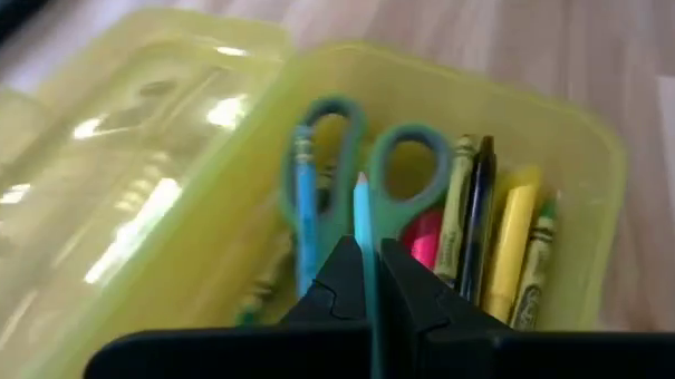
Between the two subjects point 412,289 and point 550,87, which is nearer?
point 412,289

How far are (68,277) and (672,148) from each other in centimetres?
29.8

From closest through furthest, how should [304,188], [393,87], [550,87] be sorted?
[304,188] → [393,87] → [550,87]

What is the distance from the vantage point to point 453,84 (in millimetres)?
162

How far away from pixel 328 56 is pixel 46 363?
18.2 cm

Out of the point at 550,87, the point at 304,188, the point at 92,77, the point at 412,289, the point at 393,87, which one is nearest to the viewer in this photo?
the point at 412,289

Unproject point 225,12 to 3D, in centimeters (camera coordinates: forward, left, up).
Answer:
(25.9, 7.9, 12.5)

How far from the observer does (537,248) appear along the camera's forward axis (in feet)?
0.44

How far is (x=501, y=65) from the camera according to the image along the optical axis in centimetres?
21.3

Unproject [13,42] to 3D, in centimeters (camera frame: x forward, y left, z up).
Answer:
(25.8, 22.6, 10.3)

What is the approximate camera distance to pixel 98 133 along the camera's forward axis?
0.692 ft

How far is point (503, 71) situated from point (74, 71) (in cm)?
27.0

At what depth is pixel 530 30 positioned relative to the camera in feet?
0.74

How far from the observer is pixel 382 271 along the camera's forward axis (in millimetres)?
91

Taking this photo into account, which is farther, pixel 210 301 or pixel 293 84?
pixel 293 84

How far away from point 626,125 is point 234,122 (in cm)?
21.0

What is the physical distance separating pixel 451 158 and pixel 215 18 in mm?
196

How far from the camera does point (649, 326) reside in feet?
0.45

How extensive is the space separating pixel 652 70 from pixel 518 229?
0.15 meters

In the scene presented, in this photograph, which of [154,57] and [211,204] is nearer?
[211,204]

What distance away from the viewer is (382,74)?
17.4 cm

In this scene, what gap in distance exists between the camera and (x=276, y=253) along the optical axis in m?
0.16

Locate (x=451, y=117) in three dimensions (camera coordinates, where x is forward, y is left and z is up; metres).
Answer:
(0.174, -0.055, 0.035)
